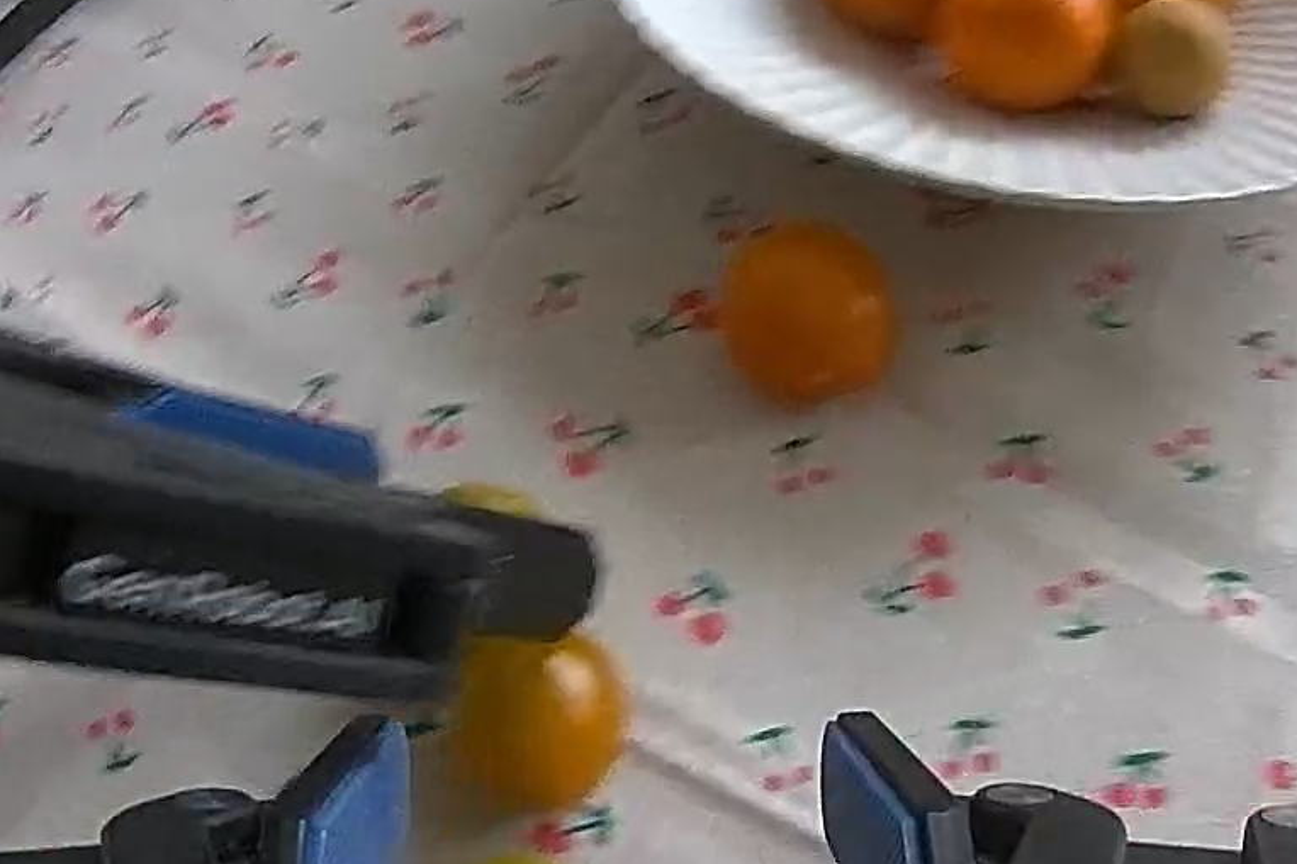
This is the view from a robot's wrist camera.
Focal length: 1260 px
Which horizontal direction in the camera image points from the loose orange near (807, 309) toward the yellow-orange fruit near (540, 718): left or right?
A: left
B: right
Answer: A
After turning the printed photo 360 degrees, which side of the yellow-orange fruit near (540, 718) is the loose orange near (807, 309) on, right or left?
A: left
B: right
Answer: B
